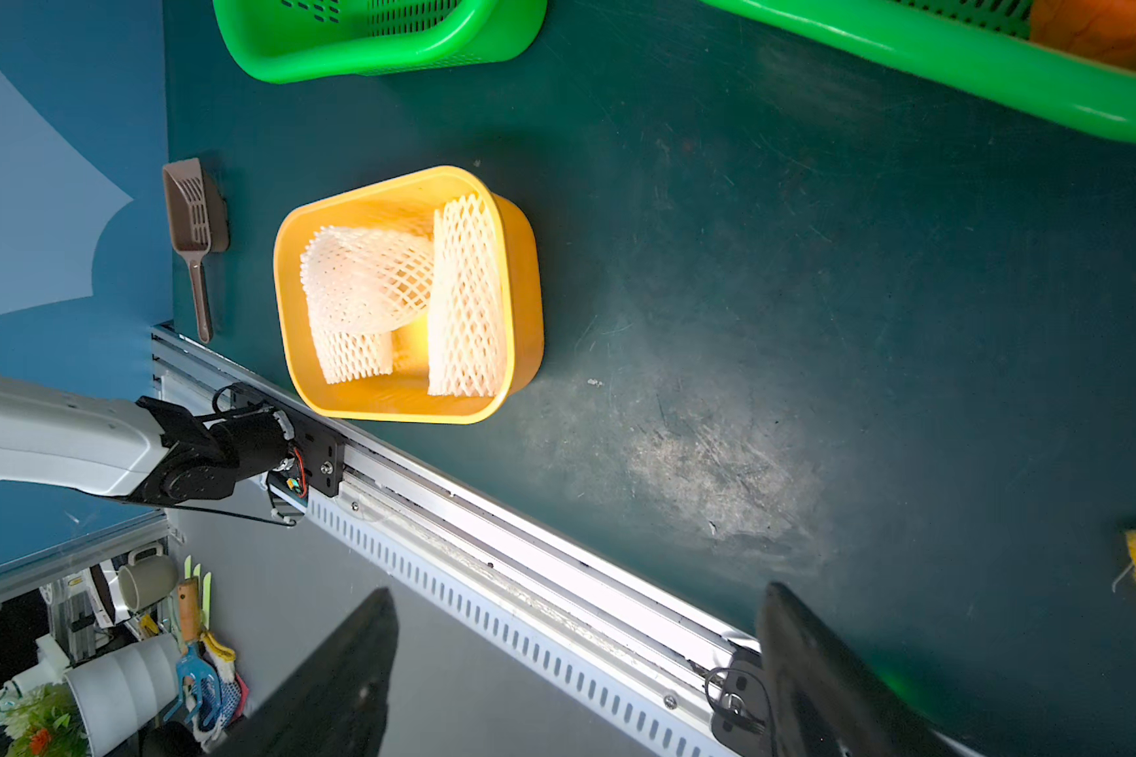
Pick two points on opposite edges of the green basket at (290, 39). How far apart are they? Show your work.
Physical size ≈ 22.7 cm
Edges: (225, 41), (531, 41)
Size in pixels = 531 − 225 = 306 px
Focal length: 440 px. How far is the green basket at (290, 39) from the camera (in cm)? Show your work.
Depth = focal length × physical size / size in pixels = 440 × 22.7 / 306 = 32.6 cm
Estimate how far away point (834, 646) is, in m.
0.075
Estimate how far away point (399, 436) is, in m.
0.443
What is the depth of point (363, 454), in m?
0.474
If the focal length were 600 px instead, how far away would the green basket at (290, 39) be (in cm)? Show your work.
Depth = focal length × physical size / size in pixels = 600 × 22.7 / 306 = 44.5 cm
